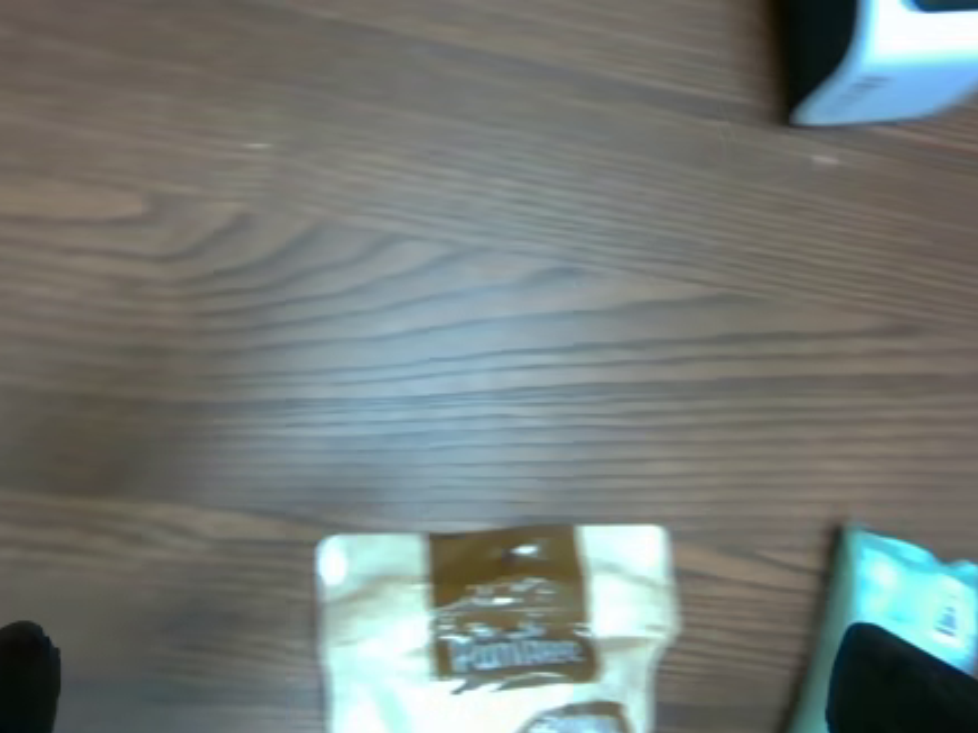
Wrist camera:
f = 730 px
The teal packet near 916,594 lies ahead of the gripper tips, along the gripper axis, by 19.8 centimetres.
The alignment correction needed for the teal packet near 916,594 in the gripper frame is 22.9 centimetres right and 15.8 centimetres down.
